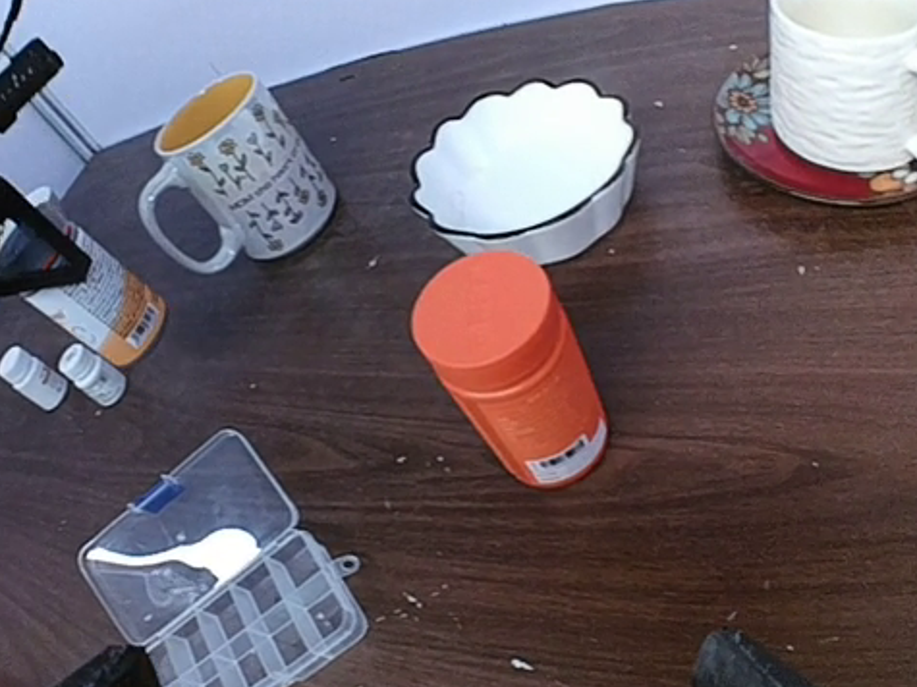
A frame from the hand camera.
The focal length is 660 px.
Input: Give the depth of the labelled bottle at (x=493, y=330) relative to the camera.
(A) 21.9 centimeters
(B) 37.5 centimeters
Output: (A) 21.9 centimeters
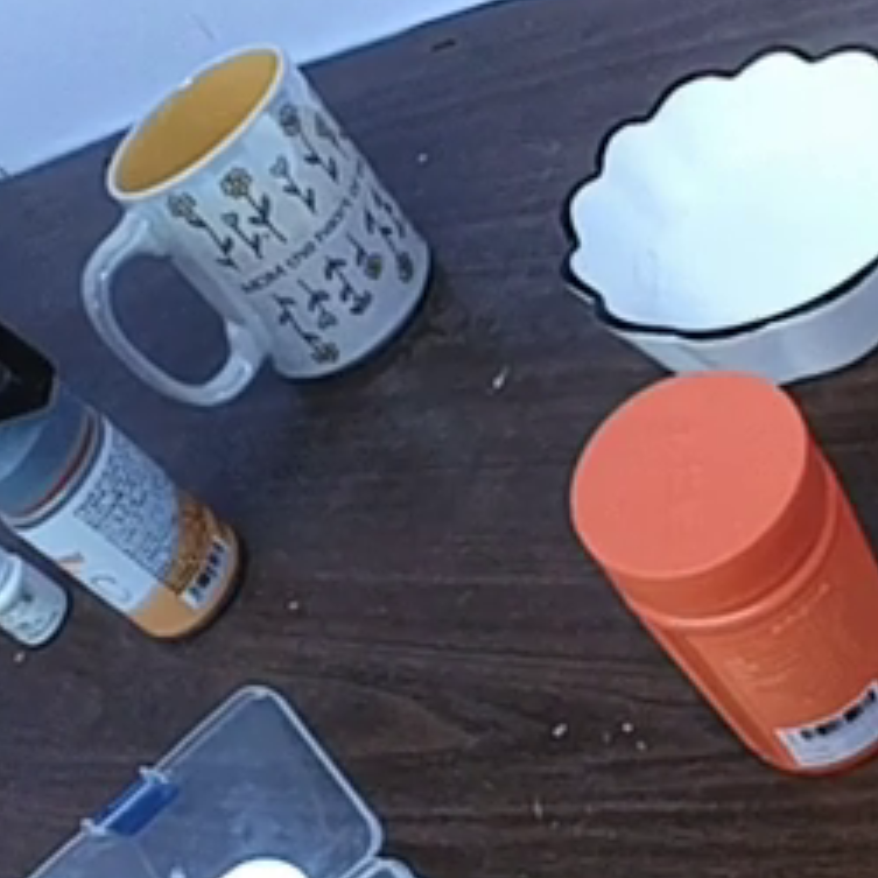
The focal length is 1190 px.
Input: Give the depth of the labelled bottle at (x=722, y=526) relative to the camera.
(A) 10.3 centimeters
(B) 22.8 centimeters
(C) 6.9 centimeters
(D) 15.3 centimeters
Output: (B) 22.8 centimeters
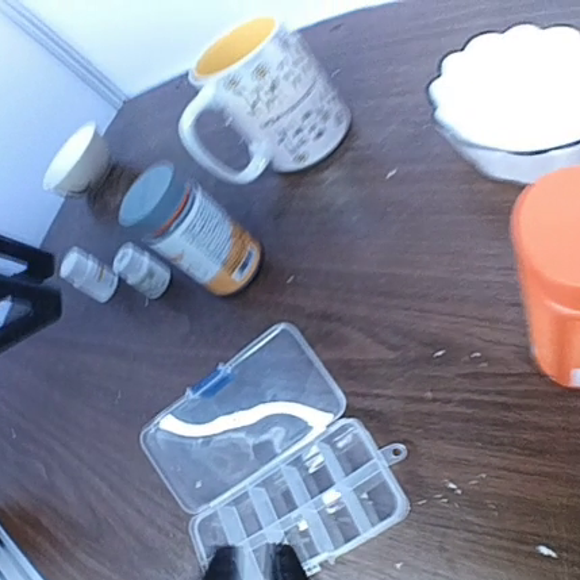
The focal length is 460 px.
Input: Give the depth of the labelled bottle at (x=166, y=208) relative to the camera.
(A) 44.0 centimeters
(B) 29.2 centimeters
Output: (B) 29.2 centimeters
